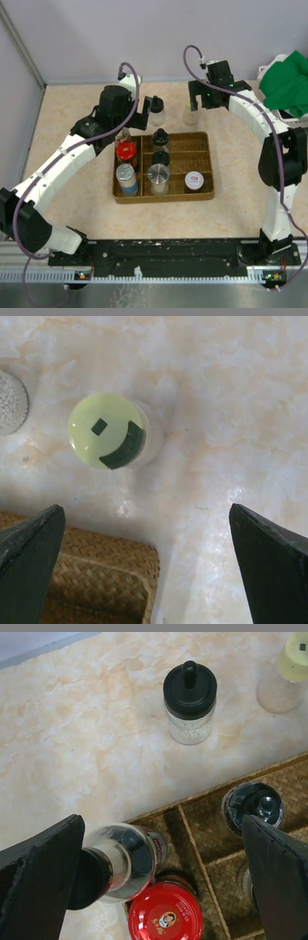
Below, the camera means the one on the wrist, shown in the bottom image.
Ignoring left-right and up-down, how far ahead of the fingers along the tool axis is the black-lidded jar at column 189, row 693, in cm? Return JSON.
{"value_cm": 20.1}

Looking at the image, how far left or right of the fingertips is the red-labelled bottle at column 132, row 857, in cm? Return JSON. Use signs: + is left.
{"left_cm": 2.2}

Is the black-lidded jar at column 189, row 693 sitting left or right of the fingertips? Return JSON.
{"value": "right"}

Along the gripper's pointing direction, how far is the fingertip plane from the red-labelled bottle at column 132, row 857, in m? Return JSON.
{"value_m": 0.013}

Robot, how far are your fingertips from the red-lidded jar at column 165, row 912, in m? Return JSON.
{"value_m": 0.130}

